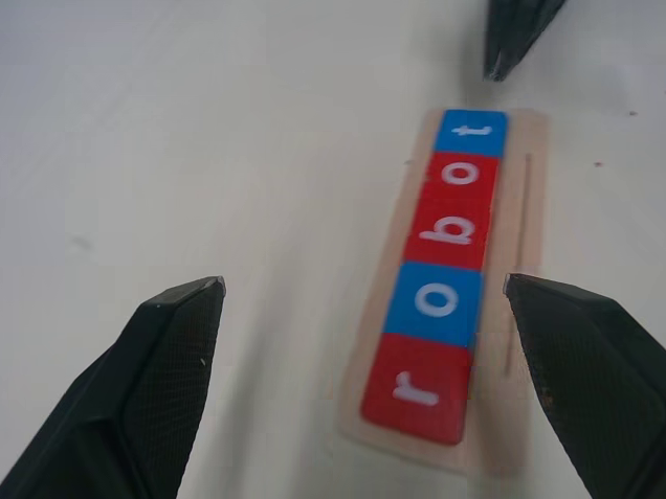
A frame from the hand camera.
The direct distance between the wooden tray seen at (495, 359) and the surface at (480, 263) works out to 3.0 centimeters.
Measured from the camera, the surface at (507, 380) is 11.7 centimeters away.
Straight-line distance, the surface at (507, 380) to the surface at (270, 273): 9.2 centimeters.
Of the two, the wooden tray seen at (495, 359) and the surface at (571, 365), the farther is the wooden tray seen at (495, 359).
